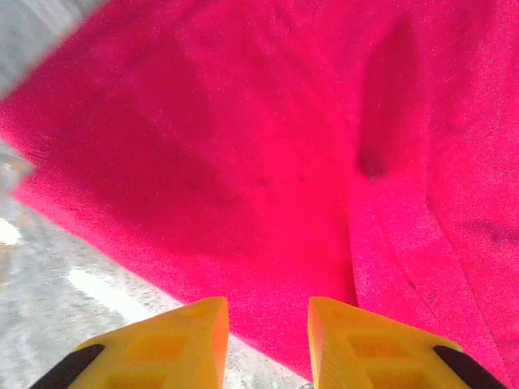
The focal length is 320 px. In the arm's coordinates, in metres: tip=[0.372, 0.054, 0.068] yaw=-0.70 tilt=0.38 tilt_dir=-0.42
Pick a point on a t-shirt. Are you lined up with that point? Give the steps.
T-shirt: pixel (268, 163)
Spot straight below the gripper: (226, 239)
Gap right in the picture: about 0.019 m
Gap up in the picture: about 0.033 m
Picture right, in the arm's axes = (cos(yaw), sin(yaw)) = (cos(-0.70), sin(-0.70)) = (0.765, -0.644)
Picture up, in the arm's axes = (-sin(yaw), cos(yaw)) = (0.644, 0.765)
Move = gap right * picture right + gap up * picture up = 0.019 * (0.765, -0.644) + 0.033 * (0.644, 0.765) = (0.036, 0.013) m
Goal = tip + move = (0.372, 0.054) + (0.036, 0.013) = (0.408, 0.067) m
Distance to move = sqrt(0.036^2 + 0.013^2) = 0.038 m
Lined up (within 0.02 m)? 0.038 >= 0.02, so no
